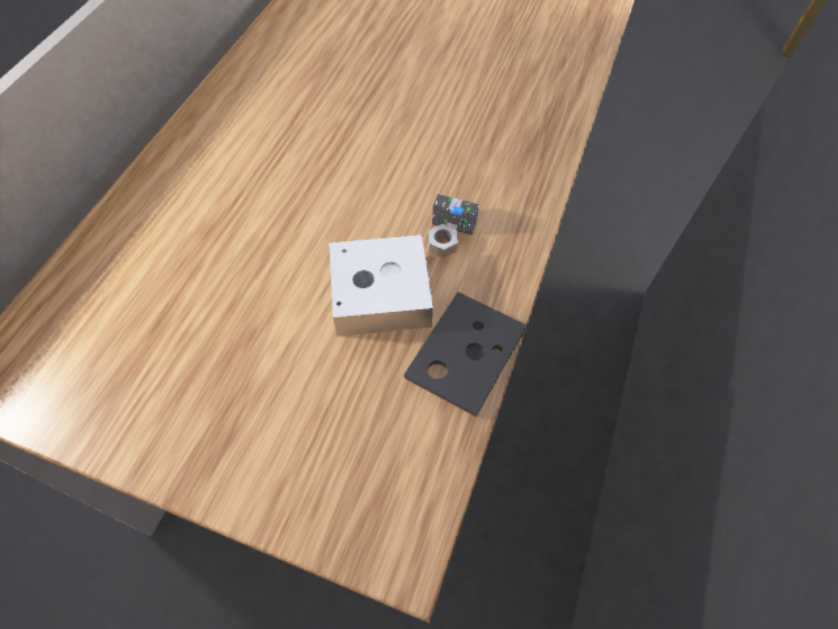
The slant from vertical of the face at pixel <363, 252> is 90°.
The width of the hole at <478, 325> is 0.014 meters.
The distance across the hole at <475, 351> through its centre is 0.024 meters.
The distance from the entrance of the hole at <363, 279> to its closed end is 0.032 meters.
